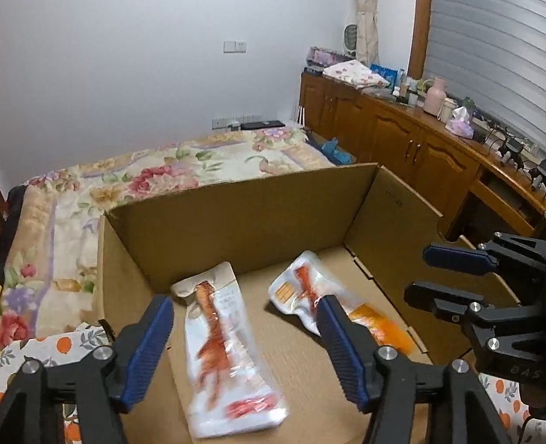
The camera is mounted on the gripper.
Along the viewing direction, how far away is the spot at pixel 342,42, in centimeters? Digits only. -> 190.5
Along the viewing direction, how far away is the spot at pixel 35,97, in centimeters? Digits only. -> 107.8
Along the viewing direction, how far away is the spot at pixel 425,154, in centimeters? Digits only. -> 123.9
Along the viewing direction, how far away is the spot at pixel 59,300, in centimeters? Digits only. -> 46.3
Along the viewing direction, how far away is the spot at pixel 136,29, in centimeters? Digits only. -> 120.5
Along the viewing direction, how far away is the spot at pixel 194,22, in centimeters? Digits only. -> 135.9
